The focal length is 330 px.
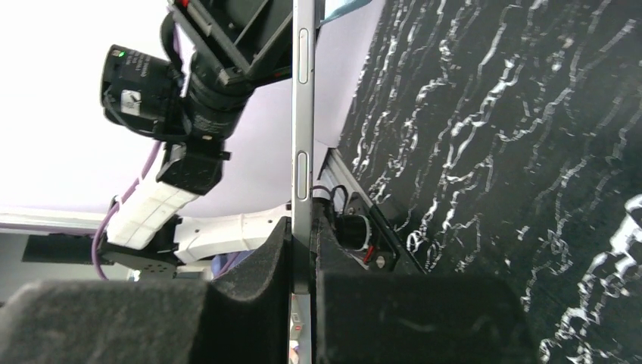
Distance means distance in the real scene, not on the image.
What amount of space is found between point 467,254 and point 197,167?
0.322 metres

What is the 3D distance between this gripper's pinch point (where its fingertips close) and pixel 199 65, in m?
0.191

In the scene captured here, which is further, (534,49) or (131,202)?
(131,202)

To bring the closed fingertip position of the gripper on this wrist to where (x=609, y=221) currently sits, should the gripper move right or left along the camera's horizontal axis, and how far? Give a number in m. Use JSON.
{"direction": "right", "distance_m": 0.234}

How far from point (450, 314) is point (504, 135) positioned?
0.384 m

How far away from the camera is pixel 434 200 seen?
44.9 cm

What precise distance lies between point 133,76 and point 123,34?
420 mm

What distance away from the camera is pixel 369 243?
1.898ft

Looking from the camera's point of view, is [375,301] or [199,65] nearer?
[375,301]

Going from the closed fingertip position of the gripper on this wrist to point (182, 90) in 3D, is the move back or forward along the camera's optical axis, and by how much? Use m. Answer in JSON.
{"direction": "forward", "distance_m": 0.157}

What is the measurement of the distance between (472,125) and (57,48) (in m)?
0.701

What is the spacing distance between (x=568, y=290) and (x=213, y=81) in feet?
1.142

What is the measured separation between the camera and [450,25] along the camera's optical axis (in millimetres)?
464

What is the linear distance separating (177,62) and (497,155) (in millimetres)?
342

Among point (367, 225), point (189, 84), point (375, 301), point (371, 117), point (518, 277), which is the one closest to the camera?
point (375, 301)

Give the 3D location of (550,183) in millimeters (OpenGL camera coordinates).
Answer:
(214, 2, -303)

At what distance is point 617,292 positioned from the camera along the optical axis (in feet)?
0.807

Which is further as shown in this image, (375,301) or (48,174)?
(48,174)

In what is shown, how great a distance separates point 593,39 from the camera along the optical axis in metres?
0.286

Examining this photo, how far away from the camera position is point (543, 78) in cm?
32.4

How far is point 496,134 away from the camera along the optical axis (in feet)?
1.209

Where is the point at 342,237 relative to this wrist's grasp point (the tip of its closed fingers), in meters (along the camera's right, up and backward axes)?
(0.044, -0.071, -0.412)

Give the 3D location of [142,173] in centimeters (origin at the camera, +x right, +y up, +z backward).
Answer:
(-22.5, 1.5, -41.0)

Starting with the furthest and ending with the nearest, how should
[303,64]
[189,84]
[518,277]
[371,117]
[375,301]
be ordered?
[371,117] > [518,277] > [189,84] > [303,64] > [375,301]

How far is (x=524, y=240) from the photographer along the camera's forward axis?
0.320m

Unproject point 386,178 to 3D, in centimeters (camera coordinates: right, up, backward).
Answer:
(11.3, 1.2, -57.2)

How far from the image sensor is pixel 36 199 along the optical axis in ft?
2.312
